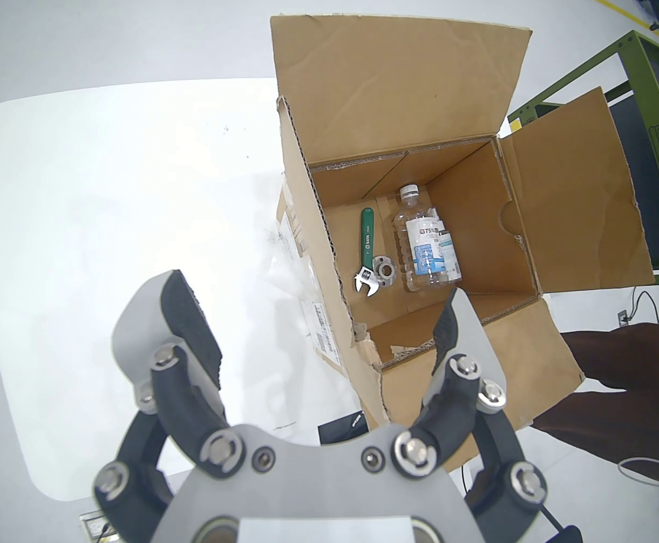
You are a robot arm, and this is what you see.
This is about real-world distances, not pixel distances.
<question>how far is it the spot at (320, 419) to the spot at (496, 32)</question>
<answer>Roughly 55.6cm in a straight line.</answer>
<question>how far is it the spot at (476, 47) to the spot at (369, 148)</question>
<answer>Roughly 15.2cm in a straight line.</answer>
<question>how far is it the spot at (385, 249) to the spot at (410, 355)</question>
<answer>Roughly 22.2cm in a straight line.</answer>
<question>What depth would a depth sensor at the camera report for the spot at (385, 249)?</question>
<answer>47.1cm, roughly.</answer>
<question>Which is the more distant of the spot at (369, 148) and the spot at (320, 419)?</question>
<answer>The spot at (320, 419) sits farther back.</answer>
